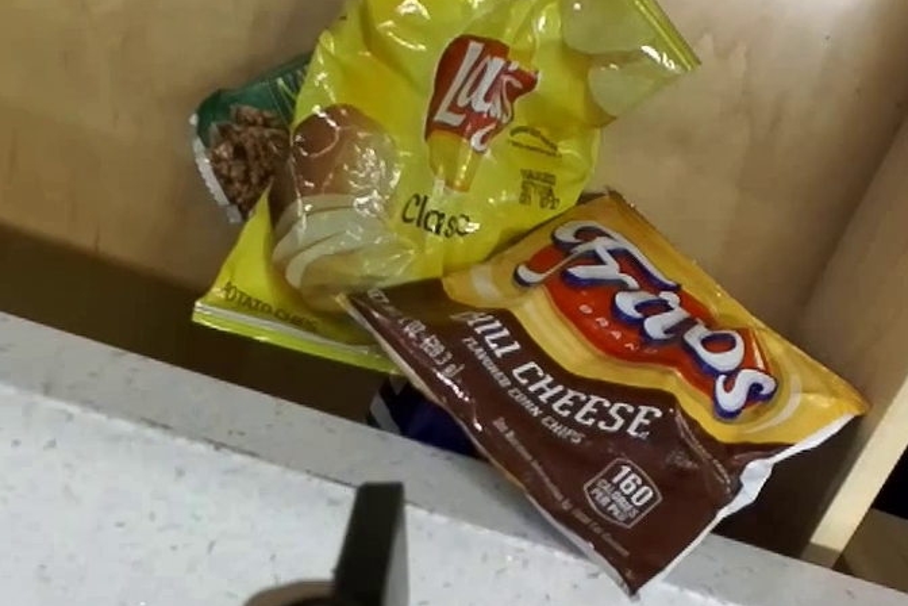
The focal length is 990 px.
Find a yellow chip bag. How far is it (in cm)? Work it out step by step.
Location: (503, 39)
Edges: (303, 86), (575, 201)
Apparent size = √((575 − 303)² + (201 − 86)²) = 295 px
Physical size ≈ 10.0 cm
Distance from the camera = focal length × physical size / apparent size = 990 × 10.0 / 295 = 33.6 cm
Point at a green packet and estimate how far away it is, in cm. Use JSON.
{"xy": [243, 114], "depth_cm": 34.2}
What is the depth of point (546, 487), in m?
0.27
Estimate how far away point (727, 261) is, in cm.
38.6
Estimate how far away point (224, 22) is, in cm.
35.0
